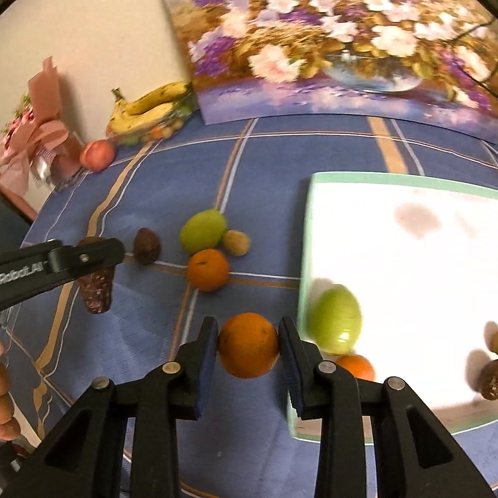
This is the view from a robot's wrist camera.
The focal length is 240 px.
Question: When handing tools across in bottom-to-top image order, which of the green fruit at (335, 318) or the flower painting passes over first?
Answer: the green fruit

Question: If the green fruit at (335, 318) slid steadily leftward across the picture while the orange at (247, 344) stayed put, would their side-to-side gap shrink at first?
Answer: yes

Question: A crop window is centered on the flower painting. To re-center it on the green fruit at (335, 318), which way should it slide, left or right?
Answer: right

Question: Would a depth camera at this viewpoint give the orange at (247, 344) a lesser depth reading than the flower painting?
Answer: yes

